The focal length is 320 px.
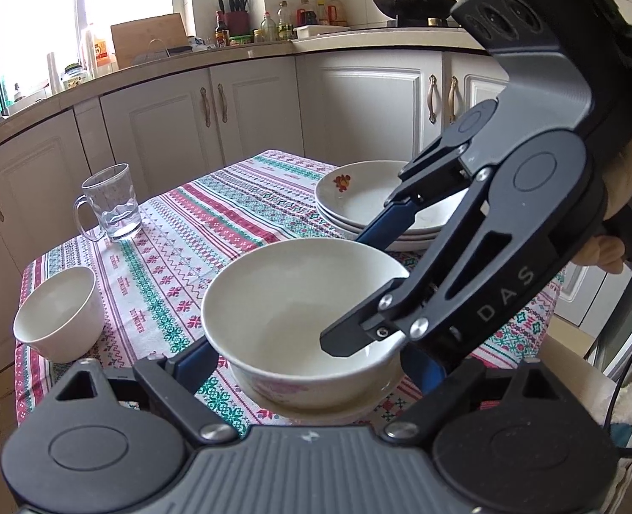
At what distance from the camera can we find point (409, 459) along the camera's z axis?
0.05 metres

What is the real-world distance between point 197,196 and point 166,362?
1.473ft

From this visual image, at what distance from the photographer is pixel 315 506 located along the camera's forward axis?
39 millimetres

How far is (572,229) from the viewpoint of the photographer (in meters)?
0.07

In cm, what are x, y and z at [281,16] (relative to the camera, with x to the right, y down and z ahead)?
(-15.4, -111.5, 114.2)

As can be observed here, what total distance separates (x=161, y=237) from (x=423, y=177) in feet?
1.18

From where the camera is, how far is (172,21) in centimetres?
104.9

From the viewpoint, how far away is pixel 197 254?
0.36 meters

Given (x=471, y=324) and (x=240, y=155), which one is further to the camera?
(x=240, y=155)

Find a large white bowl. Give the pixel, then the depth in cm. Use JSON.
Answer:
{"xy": [296, 306], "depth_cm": 19.0}

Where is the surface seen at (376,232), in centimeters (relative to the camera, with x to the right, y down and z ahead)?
(3.7, -1.5, 18.7)

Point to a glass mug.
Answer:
(110, 204)

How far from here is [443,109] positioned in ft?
2.51

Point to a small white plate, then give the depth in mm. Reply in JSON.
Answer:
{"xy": [356, 407], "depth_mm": 122}

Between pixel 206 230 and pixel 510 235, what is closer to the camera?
pixel 510 235

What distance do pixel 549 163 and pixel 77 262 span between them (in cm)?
52.0

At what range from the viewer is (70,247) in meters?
0.41

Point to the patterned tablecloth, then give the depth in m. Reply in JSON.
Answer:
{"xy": [212, 217], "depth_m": 0.431}

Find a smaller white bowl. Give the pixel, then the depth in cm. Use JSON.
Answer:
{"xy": [59, 314], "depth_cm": 25.1}

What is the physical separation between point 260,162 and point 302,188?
6.89 inches

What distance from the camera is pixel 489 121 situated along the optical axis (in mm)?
128

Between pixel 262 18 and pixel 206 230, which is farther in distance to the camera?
pixel 262 18
